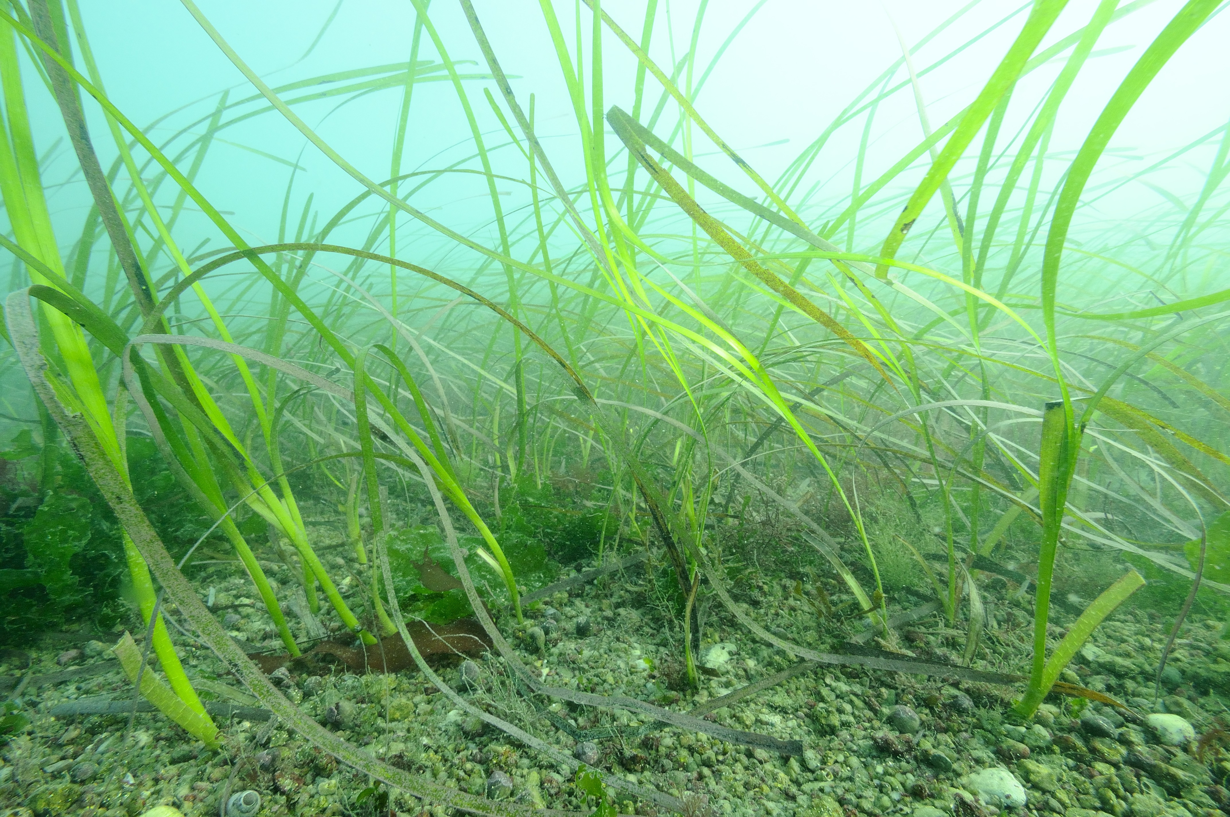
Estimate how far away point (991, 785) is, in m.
0.223
